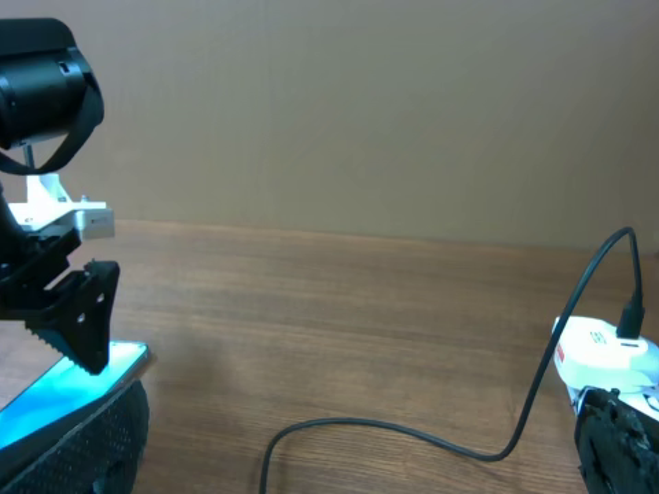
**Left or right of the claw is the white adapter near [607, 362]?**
right

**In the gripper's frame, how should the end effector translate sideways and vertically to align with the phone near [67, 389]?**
23.6 cm left and 17.8 cm down

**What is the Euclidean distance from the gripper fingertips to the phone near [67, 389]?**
35.6 cm

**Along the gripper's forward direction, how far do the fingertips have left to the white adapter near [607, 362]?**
18.3 cm

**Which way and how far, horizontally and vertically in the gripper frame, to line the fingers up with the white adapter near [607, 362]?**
17.3 cm right and 13.7 cm down

